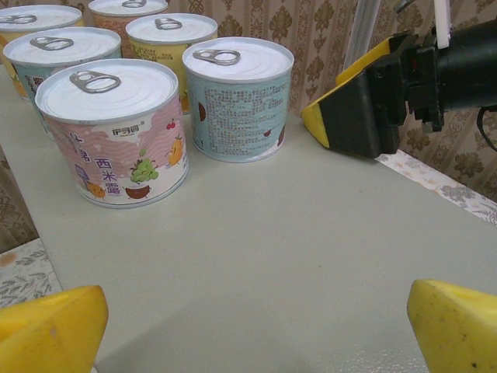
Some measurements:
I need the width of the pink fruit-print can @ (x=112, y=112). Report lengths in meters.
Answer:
Approximately 0.07 m
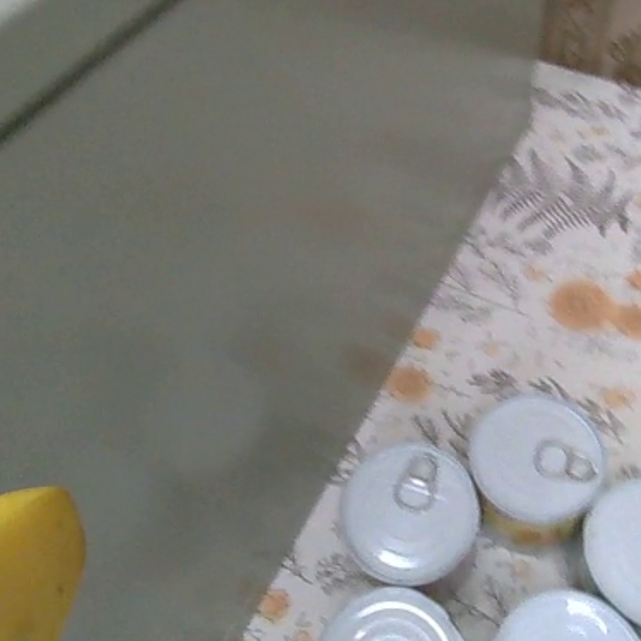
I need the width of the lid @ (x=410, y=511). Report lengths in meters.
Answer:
Approximately 0.07 m
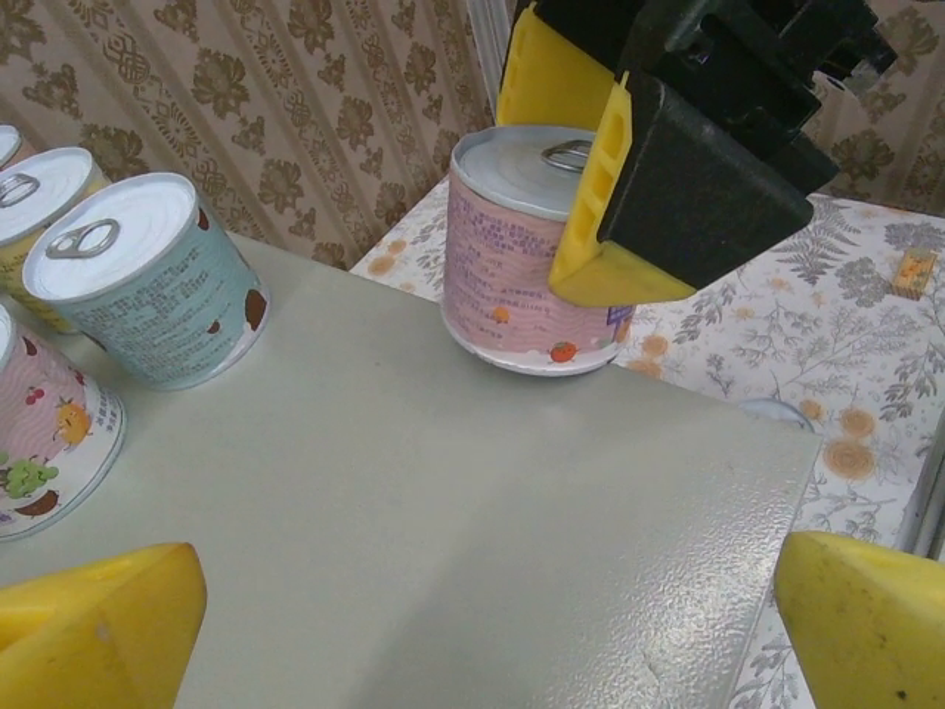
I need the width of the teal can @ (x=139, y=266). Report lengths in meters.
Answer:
Approximately 0.07 m
